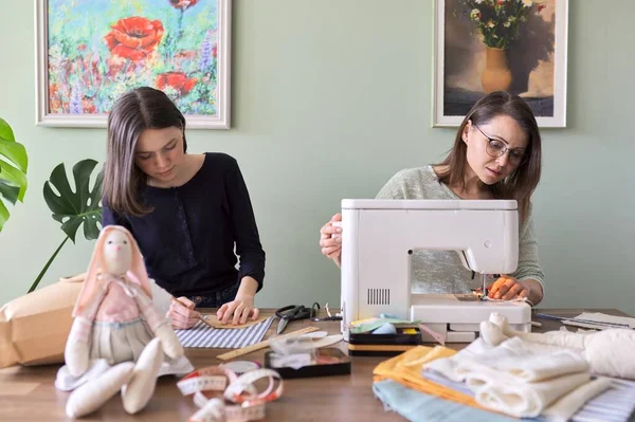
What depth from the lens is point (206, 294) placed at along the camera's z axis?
1.67m

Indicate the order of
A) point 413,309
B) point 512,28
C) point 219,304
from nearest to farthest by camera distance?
point 413,309 → point 219,304 → point 512,28

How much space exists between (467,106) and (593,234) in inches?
27.5

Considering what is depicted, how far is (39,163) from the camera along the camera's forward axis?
7.03ft

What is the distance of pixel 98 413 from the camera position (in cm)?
76

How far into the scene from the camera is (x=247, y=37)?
2.09 metres

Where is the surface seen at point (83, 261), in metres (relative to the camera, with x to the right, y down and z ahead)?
(-0.92, 0.20, 2.16)

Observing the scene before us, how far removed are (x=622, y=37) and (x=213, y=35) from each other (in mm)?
1553

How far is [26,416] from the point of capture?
2.47 feet

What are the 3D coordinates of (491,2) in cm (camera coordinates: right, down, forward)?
(66, -78, 207)

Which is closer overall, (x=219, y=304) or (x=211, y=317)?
(x=211, y=317)

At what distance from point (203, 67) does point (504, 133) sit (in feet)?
3.79

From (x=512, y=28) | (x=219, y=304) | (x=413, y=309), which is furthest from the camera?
(x=512, y=28)

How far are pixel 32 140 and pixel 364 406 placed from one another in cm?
187

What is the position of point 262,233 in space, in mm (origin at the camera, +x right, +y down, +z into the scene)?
(-211, 86, 2135)

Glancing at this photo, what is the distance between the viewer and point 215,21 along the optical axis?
2072 mm

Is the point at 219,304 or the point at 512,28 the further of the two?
the point at 512,28

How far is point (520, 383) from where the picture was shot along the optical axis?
72cm

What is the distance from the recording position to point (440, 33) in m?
2.07

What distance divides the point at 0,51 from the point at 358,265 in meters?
1.78

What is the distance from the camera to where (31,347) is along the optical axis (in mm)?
929

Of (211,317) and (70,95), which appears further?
(70,95)

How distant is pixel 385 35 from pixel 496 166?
818 mm
